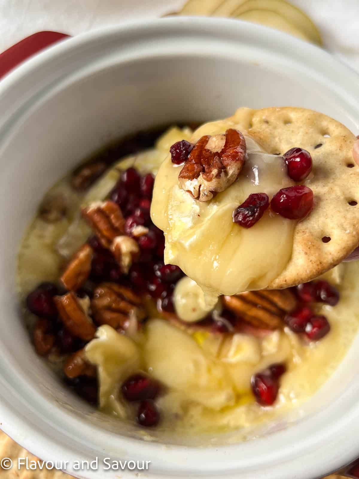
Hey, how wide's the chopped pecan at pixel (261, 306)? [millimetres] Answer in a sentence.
The estimated width of the chopped pecan at pixel (261, 306) is 13 millimeters.

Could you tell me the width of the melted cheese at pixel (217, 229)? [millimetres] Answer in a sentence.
Edge to edge, the melted cheese at pixel (217, 229) spans 37 millimeters.

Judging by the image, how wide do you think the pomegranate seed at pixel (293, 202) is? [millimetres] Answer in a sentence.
A grasp on the pomegranate seed at pixel (293, 202) requires a jaw opening of about 9 millimeters.

